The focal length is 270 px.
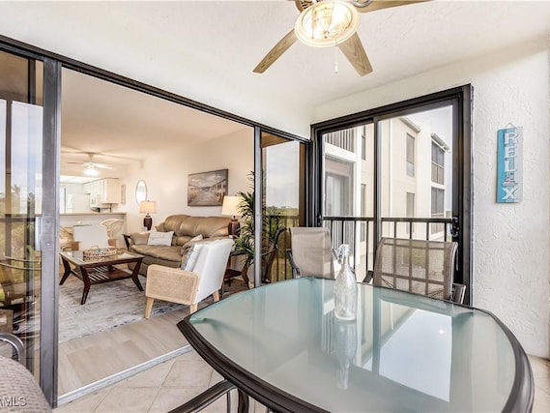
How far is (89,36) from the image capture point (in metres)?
1.75

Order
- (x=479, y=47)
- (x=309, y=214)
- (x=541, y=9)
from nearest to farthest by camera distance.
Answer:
1. (x=541, y=9)
2. (x=479, y=47)
3. (x=309, y=214)

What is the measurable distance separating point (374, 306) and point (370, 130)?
12.5 ft

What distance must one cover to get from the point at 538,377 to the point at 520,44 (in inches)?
101

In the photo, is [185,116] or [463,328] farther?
[185,116]

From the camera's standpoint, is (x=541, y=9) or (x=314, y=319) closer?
(x=314, y=319)

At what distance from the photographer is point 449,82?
2.57 metres

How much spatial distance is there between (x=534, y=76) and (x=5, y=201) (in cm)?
384

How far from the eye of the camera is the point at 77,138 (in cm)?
508

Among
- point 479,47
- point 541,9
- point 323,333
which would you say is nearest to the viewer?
point 323,333

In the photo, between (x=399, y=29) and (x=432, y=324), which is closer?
(x=432, y=324)

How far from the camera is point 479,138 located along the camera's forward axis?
2418 millimetres

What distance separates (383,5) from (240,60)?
56.0 inches

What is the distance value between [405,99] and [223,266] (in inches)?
107

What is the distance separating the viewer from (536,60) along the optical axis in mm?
2177

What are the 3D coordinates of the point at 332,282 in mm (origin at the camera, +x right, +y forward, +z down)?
(425, 1974, 565)

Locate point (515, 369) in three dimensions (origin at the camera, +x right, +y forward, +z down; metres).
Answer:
(0.76, 0.86, 0.52)

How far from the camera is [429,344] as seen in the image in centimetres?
106

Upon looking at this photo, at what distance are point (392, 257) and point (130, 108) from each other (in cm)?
386

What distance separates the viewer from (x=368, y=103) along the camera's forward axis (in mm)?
3119

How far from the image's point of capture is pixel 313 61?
245 cm

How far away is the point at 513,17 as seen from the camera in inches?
76.1

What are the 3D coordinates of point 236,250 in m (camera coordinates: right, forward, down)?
(-0.58, 3.95, 0.67)
